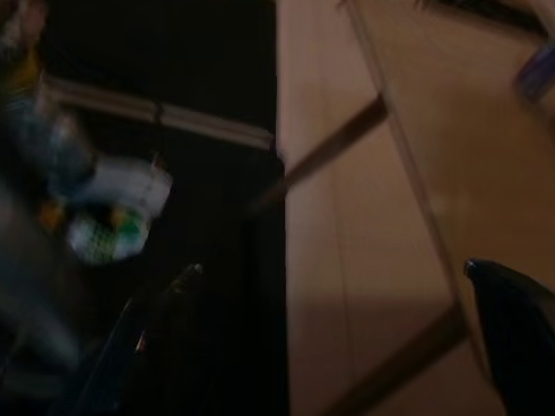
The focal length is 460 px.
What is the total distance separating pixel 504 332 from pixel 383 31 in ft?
2.054

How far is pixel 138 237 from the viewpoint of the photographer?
3.035 feet

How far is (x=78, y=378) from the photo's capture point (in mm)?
73

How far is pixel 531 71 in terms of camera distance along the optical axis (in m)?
0.677

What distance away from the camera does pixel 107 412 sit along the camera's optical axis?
0.067 metres

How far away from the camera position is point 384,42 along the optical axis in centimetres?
62.6

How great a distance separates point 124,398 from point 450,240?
1.407 ft

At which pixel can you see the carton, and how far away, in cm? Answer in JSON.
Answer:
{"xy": [115, 215], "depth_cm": 92.1}

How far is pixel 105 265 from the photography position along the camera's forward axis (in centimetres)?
94.6

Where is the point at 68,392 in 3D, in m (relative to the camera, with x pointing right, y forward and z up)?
(-0.031, 0.070, -0.028)

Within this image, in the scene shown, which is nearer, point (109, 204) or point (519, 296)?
point (519, 296)

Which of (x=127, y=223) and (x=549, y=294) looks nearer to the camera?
(x=549, y=294)

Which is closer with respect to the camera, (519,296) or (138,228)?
(519,296)

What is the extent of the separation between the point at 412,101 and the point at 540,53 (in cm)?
28.9

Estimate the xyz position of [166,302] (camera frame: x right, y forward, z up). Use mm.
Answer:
(-21, 89, -18)

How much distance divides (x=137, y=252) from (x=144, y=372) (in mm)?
950

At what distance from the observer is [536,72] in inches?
26.55

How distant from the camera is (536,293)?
86 mm
